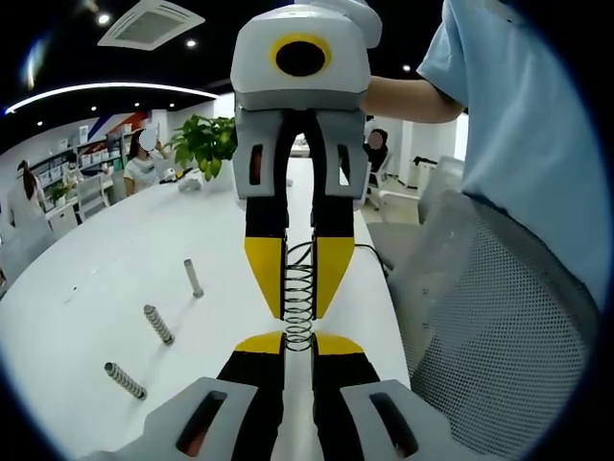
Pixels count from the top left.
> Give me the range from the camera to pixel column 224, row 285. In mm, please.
278
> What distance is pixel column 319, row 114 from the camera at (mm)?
109
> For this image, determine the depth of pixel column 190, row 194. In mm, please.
750
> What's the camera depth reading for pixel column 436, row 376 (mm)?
152
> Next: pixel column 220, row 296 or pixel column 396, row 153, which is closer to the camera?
pixel column 220, row 296
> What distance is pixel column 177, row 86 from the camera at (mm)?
3335
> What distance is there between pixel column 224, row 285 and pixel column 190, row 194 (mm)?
642
